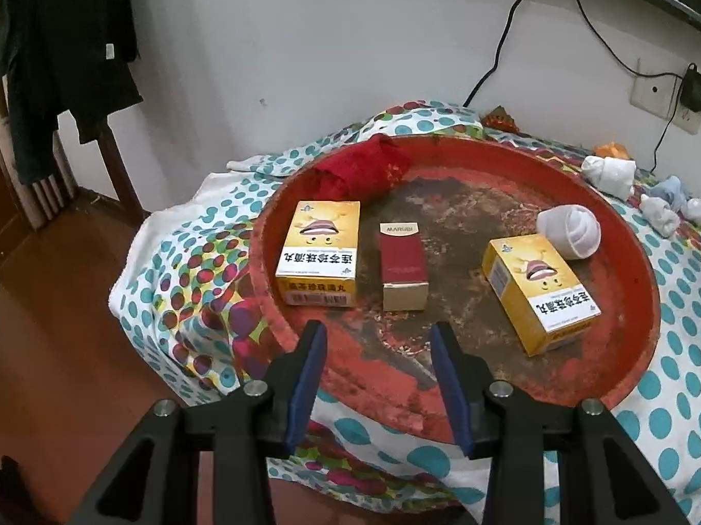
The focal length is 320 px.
The real-world width of the dark red box is close to one inch.
distance from the round red tray at (635,249) to the rolled white sock at (570,231) is roughly three inches
Of the two, the dark red box and the red cloth, the one nearest the camera is the dark red box.
